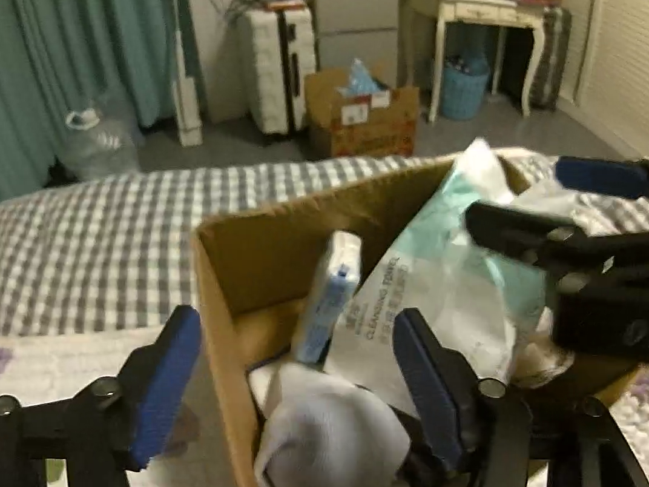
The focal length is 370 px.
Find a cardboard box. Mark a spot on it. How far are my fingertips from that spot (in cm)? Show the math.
Where the fingertips would meet: at (292, 316), depth ≈ 13.1 cm
Cardboard box: at (379, 124), depth ≈ 144.0 cm
Forward = object depth − fingertip depth = 144.0 − 13.1 = 130.9 cm
Right of the fingertips ≈ 34.6 cm
Down from the fingertips ≈ -41.4 cm
Straight-line distance = √(forward² + right² + down²) = √(130.9² + 34.6² + (-41.4)²) = 141.6 cm
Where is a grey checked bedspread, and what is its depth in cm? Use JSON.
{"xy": [96, 255], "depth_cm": 31.8}
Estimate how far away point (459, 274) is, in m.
0.157
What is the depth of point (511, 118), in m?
1.884
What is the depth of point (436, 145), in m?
1.684
